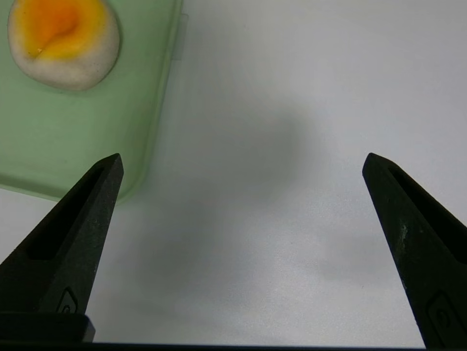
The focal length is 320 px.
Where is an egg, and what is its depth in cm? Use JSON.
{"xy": [63, 30], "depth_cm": 18.6}
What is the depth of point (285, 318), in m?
0.210
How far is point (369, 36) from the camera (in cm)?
20.3
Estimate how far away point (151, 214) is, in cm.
21.7
